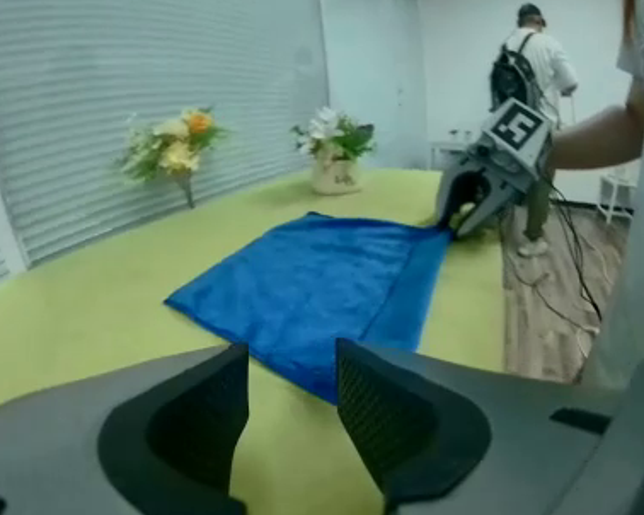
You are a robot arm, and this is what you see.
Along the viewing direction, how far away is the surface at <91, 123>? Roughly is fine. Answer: The surface at <91, 123> sits about 0.33 meters away.
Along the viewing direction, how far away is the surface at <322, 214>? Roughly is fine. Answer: The surface at <322, 214> sits about 0.47 meters away.
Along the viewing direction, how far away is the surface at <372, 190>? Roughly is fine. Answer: The surface at <372, 190> sits about 0.59 meters away.
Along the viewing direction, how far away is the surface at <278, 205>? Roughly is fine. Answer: The surface at <278, 205> sits about 0.54 meters away.
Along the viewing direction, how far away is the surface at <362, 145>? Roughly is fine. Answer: The surface at <362, 145> sits about 0.54 meters away.
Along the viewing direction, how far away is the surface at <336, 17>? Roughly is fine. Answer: The surface at <336, 17> sits about 0.87 meters away.
